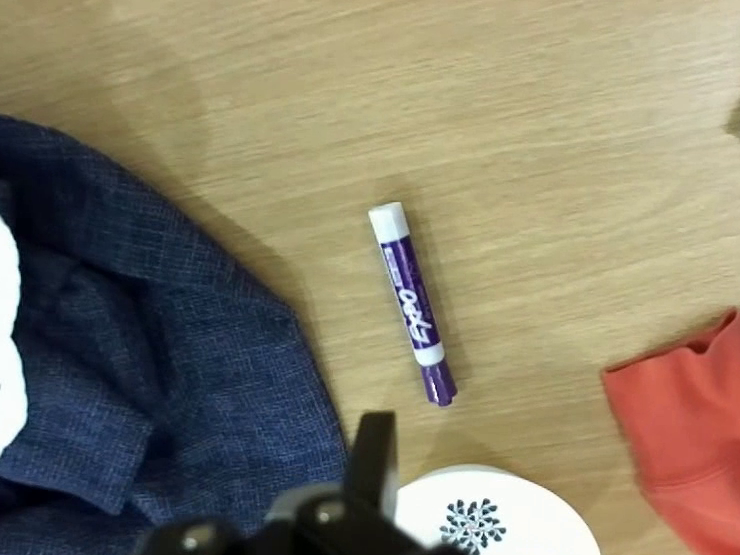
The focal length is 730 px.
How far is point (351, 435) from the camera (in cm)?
45.3
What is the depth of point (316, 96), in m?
0.385
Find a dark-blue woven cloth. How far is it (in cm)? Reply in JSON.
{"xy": [183, 422], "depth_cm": 44.7}
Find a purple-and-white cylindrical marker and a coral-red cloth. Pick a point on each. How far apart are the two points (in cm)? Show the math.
Purple-and-white cylindrical marker: pixel (388, 220), depth ≈ 39.0 cm
Coral-red cloth: pixel (708, 410), depth ≈ 42.7 cm
Offset across the image ≈ 21.0 cm
Depth offset = 42.7 − 39.0 = 3.7 cm
Distance = √(offset across the image² + depth offset²) = √(21.0² + 3.7²) = 21.3 cm
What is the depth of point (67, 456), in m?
0.409
